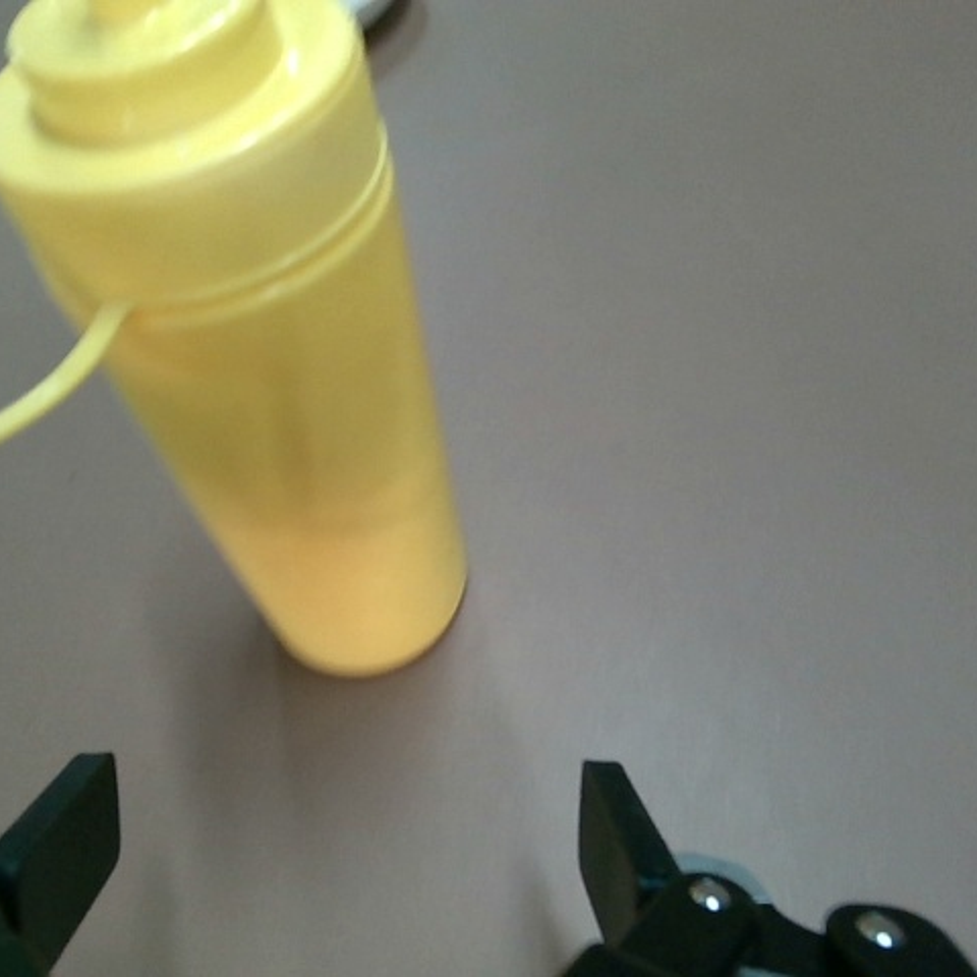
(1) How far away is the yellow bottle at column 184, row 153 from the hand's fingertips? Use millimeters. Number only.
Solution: 122
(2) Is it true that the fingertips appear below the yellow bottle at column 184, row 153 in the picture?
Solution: yes
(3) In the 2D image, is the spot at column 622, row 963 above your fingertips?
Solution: no
